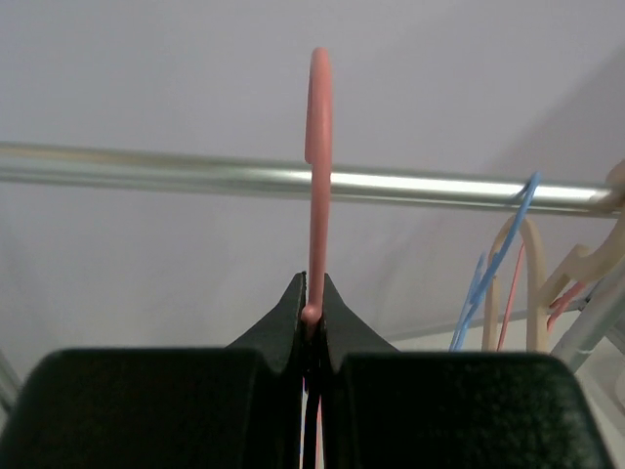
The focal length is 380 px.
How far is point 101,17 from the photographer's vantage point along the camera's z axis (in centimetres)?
33.8

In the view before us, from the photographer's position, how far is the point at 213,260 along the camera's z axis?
53.4 centimetres

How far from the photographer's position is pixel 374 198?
196mm

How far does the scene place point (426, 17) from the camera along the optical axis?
0.412 metres

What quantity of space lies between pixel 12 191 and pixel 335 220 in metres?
0.384

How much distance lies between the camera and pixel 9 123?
36.8cm

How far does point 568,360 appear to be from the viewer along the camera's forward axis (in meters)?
0.302

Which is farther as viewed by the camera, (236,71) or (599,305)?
(236,71)

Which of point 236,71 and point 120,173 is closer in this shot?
point 120,173

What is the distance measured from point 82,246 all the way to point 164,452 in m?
0.519

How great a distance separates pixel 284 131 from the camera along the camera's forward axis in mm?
448

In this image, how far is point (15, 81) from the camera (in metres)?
0.350

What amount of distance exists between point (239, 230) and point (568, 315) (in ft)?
2.566

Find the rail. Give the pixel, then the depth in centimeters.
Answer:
(147, 169), 18.3 centimeters

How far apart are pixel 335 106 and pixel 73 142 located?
0.286 meters

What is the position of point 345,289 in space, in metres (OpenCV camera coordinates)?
(0.050, 0.089, 0.651)

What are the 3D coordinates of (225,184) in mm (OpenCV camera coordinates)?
(-44, -26, 187)

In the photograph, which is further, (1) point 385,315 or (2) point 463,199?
(1) point 385,315
